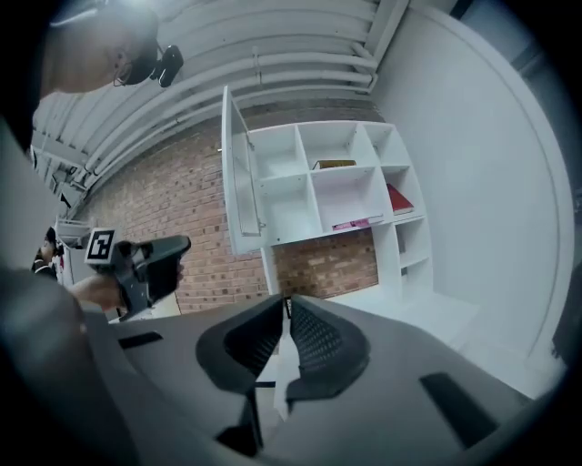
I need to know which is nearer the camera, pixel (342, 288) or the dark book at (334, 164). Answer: dark book at (334, 164)
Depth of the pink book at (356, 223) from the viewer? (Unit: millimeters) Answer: 641
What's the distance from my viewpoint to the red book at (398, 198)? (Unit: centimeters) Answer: 74.5
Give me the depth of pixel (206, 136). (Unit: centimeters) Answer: 101.3
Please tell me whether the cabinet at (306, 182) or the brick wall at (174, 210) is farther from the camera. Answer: brick wall
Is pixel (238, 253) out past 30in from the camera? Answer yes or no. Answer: no
